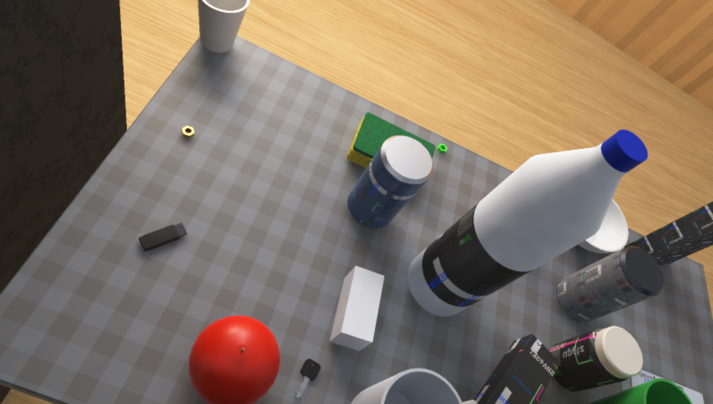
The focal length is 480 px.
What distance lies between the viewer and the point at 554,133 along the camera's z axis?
6.899 feet

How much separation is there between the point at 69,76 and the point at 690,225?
91.1 cm

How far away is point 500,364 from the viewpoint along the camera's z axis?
59.2cm

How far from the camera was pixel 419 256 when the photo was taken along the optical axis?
604 mm

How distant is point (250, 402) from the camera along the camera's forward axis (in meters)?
0.44

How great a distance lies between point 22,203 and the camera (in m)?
0.72

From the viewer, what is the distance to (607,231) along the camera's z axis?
0.77 m

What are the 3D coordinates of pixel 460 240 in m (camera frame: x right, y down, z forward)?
(0.109, 0.040, 0.509)

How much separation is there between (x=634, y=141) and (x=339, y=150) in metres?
0.38

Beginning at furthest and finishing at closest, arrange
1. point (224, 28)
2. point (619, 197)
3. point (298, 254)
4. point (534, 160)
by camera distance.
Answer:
point (619, 197)
point (224, 28)
point (298, 254)
point (534, 160)

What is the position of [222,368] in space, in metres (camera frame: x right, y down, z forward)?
(-0.116, 0.143, 0.418)

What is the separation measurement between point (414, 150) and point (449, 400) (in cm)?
26.7

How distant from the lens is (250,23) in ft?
5.83

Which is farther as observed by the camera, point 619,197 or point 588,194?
point 619,197

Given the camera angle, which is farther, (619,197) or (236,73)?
(619,197)

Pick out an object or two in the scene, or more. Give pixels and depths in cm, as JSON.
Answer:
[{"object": "key", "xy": [308, 374], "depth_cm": 50.9}, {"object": "block", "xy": [357, 309], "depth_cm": 52.5}, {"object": "bottle", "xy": [523, 224], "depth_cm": 43.0}, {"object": "jar", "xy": [597, 358], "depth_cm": 55.6}]

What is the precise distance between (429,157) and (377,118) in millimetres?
158

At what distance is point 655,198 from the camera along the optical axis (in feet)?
7.00
